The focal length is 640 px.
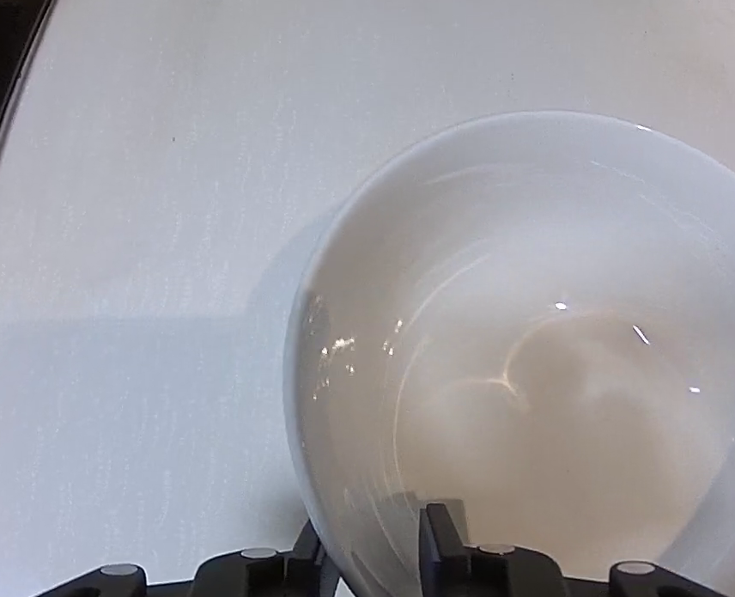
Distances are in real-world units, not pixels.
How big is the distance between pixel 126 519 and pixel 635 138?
18.7 cm

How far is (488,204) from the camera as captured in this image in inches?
6.76

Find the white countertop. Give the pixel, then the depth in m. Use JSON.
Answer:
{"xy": [211, 116], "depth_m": 0.258}

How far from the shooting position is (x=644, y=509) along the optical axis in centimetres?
17.3

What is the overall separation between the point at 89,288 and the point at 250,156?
0.264 ft

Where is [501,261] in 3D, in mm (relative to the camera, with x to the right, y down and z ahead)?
(38, -11, 181)

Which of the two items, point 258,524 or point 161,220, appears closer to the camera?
point 258,524

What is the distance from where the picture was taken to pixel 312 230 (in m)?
0.233

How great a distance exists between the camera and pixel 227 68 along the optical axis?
0.895ft

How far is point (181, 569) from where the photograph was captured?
0.174 metres

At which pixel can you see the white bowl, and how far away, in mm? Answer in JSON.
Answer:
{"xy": [580, 365], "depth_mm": 187}

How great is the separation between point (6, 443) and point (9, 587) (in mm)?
48

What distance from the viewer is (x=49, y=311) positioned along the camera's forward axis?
21.2 cm

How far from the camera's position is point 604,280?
0.604 ft

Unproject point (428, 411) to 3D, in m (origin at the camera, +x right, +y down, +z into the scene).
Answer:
(0.017, 0.031, 0.176)

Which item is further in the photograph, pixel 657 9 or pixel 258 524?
pixel 657 9

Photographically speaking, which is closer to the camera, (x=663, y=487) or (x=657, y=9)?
(x=663, y=487)

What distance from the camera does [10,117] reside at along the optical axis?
257 mm

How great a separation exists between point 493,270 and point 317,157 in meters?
0.100
